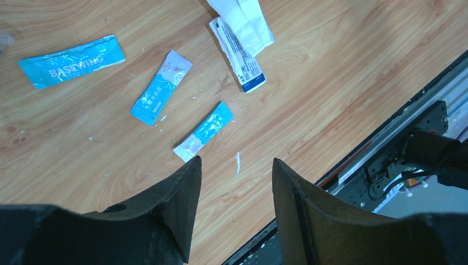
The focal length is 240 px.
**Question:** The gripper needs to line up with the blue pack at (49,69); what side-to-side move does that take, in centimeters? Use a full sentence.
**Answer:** Centering the tool tip on the blue pack at (49,69) calls for a sideways translation of 15.7cm to the left.

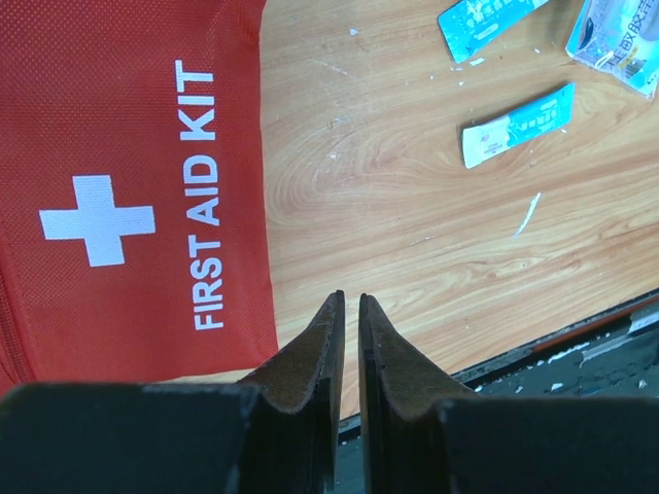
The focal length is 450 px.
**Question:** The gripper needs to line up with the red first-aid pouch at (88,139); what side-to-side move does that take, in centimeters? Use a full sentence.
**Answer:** Centering the tool tip on the red first-aid pouch at (88,139) calls for a sideways translation of 8.8cm to the left.

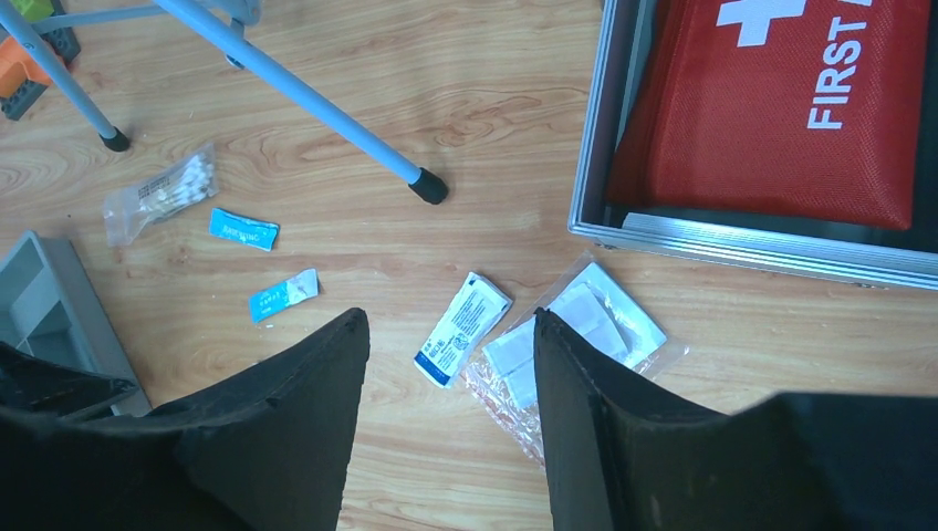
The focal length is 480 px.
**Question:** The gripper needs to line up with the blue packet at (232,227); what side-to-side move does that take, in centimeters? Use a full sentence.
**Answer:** Centering the tool tip on the blue packet at (232,227) calls for a sideways translation of 20.2cm to the left.

